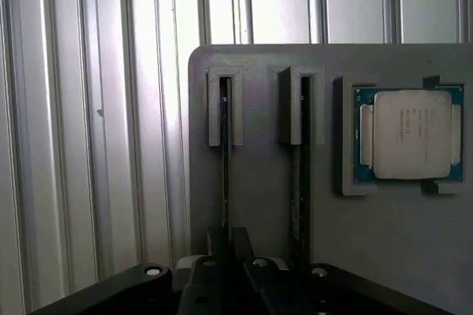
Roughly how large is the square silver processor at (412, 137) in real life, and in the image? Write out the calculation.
Physical size ≈ 4.2 cm
Edge pixels: (412, 90), (412, 178)
Apparent size = 178 - 90 = 88 px
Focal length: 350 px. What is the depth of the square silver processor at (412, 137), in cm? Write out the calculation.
Distance from the camera = focal length * physical size / apparent size = 350 * 4.2 / 88 = 16.7 cm
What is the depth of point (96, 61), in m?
0.181
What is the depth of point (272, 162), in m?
0.176
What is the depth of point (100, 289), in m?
0.093
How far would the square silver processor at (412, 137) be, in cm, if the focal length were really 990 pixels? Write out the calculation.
Distance from the camera = focal length * physical size / apparent size = 990 * 4.2 / 88 = 47.2 cm
